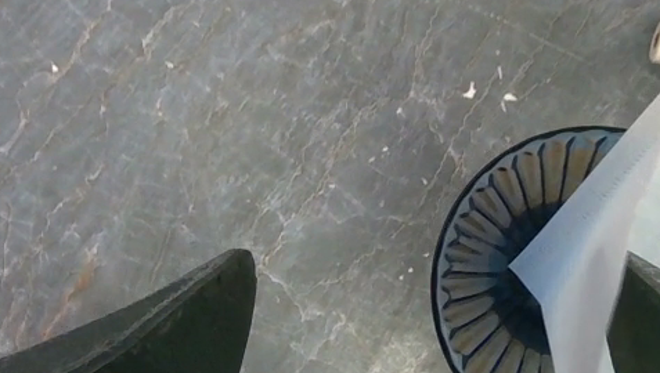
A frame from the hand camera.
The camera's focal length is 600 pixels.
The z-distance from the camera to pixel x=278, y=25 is 40.2 centimetres.
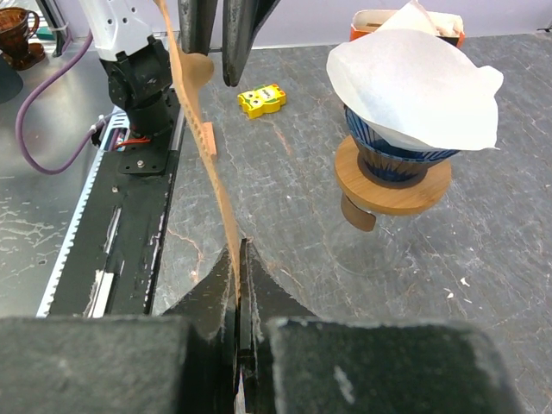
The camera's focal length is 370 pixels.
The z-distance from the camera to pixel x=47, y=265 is 44.2 centimetres.
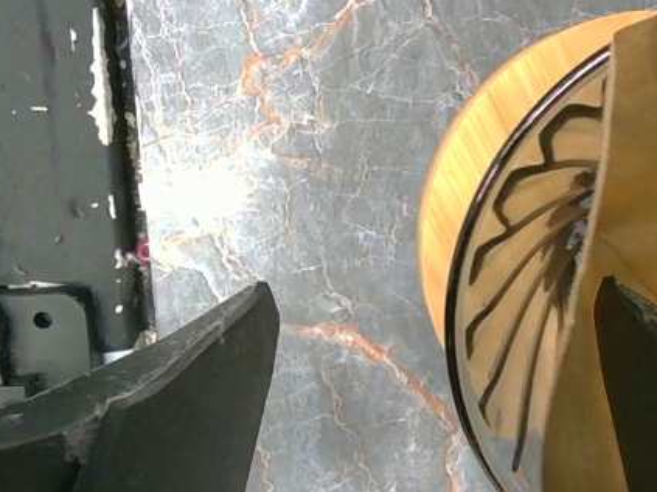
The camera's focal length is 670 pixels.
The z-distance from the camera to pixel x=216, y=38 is 24.5 centimetres.
